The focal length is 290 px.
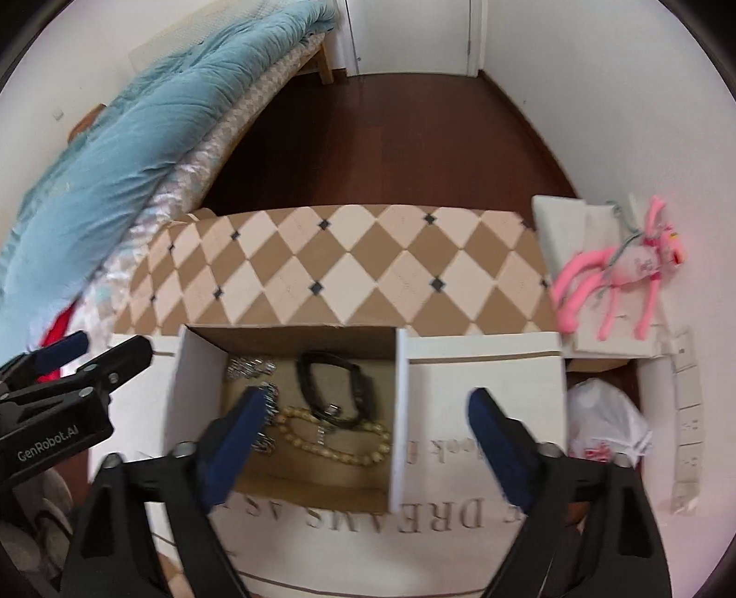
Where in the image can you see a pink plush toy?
[623, 276]

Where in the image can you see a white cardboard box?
[484, 383]

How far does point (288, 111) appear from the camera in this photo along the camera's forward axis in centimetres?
139.9

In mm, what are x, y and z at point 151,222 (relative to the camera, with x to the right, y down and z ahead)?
(-386, -143, 392)

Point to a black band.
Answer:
[331, 378]

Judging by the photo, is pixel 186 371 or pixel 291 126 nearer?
pixel 186 371

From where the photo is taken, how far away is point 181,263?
33.0 centimetres

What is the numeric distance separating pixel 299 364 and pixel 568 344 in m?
0.521

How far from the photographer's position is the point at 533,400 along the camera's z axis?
8.41 inches

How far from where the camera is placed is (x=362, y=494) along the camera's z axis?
0.606 feet

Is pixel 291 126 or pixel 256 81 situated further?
pixel 291 126

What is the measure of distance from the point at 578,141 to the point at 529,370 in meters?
1.013

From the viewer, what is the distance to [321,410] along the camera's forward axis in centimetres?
21.7

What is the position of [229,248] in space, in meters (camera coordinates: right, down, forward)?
(-0.174, -0.065, 0.327)

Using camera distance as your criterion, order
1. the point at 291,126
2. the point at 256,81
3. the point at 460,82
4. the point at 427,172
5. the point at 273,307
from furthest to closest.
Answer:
the point at 460,82 > the point at 291,126 > the point at 427,172 > the point at 256,81 > the point at 273,307

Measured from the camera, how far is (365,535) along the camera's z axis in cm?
17.7

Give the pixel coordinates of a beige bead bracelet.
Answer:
(336,438)

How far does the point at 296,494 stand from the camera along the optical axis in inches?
6.50

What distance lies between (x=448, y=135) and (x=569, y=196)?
0.606 m

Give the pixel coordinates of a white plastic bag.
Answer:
[604,424]

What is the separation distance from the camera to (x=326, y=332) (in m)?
0.197

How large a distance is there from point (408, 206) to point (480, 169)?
2.938 ft
